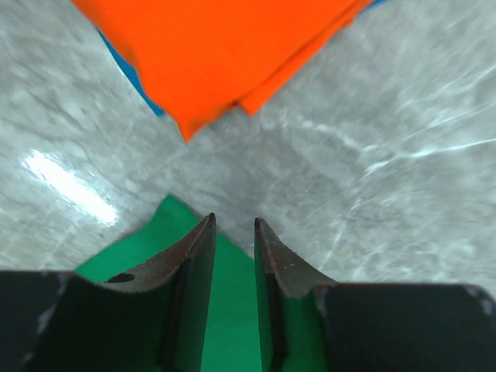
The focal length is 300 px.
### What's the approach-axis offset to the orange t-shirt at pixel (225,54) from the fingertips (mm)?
68

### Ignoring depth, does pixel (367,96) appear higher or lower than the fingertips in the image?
higher

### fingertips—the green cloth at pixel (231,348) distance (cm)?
13.9

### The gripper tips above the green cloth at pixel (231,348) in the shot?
yes

